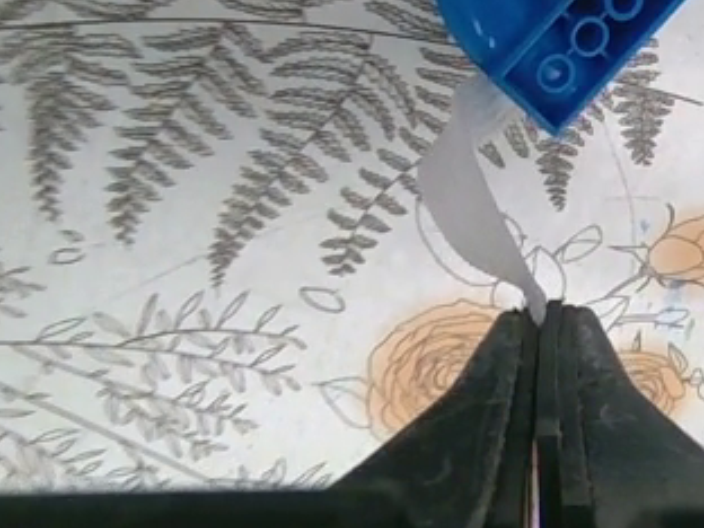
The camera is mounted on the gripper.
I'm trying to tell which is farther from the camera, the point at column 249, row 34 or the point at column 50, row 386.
point at column 50, row 386
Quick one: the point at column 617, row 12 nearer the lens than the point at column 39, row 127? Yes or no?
Yes.
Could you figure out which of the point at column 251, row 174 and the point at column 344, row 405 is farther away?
point at column 344, row 405
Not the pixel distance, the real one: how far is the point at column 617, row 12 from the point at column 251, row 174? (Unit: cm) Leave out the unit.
7.2
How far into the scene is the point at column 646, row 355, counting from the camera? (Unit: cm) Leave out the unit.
21.3
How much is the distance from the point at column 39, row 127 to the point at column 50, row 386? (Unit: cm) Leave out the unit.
5.4
